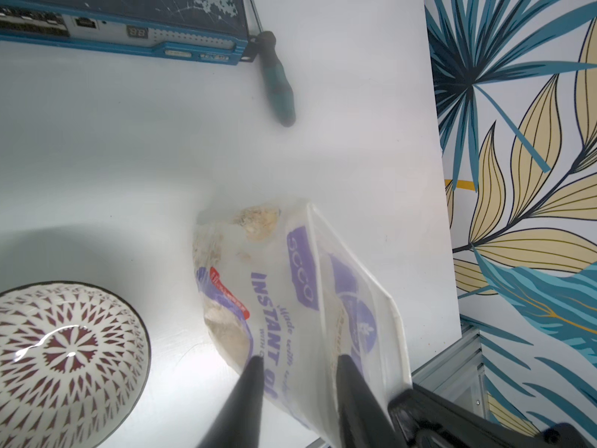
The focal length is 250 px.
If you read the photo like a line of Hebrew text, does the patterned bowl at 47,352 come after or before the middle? after
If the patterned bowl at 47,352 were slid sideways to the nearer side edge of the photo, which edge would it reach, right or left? left
